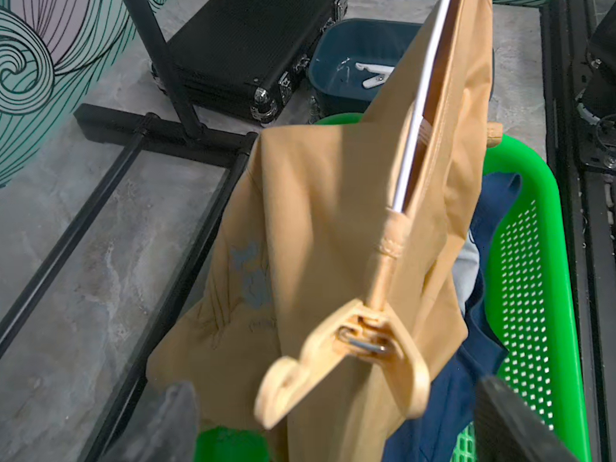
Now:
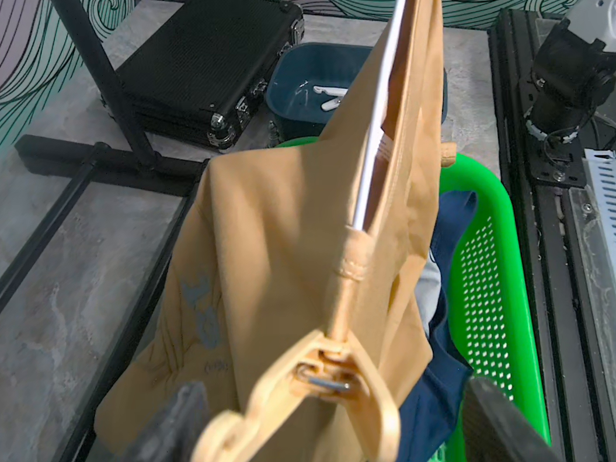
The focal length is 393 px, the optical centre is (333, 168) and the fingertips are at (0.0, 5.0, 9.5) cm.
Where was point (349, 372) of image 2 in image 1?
[385, 337]
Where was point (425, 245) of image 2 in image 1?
[465, 225]
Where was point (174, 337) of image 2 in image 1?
[222, 296]
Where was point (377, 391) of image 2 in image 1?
[410, 354]
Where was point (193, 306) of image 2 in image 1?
[240, 268]
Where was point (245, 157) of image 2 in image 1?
[292, 131]
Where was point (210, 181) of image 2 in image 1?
[261, 152]
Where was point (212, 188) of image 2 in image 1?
[262, 160]
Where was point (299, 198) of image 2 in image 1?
[339, 177]
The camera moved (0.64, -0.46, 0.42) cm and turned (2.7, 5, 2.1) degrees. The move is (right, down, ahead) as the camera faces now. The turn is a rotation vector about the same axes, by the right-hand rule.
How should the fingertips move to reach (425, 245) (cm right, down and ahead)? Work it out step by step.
Match in image 1: (465, 225)
Lens distortion: small
Without the rotation = (465, 225) rotated by (-2.7, -5, -2.1) degrees = (431, 238)
Shift in y = 238 − 245 = -7 px, too small to triangulate
Estimated depth ≈ 34.1 cm
Right of the camera ≈ 7.9 cm
Down from the camera ≈ 6.2 cm
From the fingertips = (right, down, depth) − fingertips = (7.9, 6.2, 34.1) − (0.0, 5.0, 9.5) = (7.9, 1.2, 24.6) cm
Would closing now pinch that exact spot? no
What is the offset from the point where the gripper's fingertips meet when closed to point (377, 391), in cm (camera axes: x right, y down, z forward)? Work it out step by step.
Match in image 1: (410, 354)
Lens distortion: small, but non-square pixels can throw off triangulation
Estimated depth ≈ 9.6 cm
Right of the camera ≈ 1.1 cm
Down from the camera ≈ 5.1 cm
From the fingertips = (right, down, depth) − fingertips = (1.1, 5.1, 9.6) − (0.0, 5.0, 9.5) = (1.1, 0.1, 0.1) cm
Would closing now pinch that exact spot? yes
